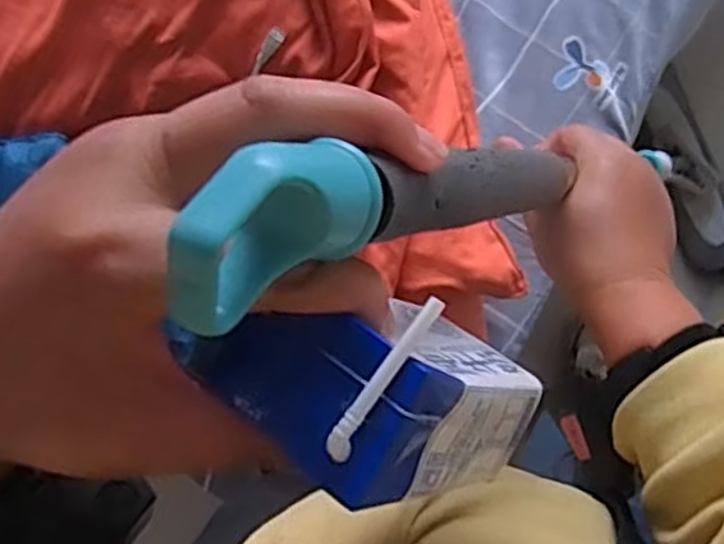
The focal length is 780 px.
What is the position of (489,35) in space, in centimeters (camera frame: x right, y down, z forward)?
(16.2, -30.3, 96.7)

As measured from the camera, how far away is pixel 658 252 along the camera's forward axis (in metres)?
0.431

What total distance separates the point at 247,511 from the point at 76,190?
0.241 metres

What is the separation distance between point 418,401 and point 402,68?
611 mm

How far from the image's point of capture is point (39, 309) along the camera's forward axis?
0.726 ft

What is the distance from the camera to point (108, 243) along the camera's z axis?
0.210 m

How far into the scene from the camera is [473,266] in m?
0.800

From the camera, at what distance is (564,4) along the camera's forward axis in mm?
941

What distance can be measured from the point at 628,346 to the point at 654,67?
63.0 centimetres

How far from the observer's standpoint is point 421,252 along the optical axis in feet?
2.598

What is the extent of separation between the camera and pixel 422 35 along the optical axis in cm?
80.0

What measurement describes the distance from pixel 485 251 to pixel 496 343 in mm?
142

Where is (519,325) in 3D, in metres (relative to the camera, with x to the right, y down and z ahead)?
(0.185, 0.062, 0.905)

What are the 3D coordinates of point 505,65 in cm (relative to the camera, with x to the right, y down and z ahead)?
(18.1, -26.0, 95.4)

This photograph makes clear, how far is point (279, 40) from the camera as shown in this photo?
0.784 m

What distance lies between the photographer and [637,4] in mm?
939

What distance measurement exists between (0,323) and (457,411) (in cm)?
12.2
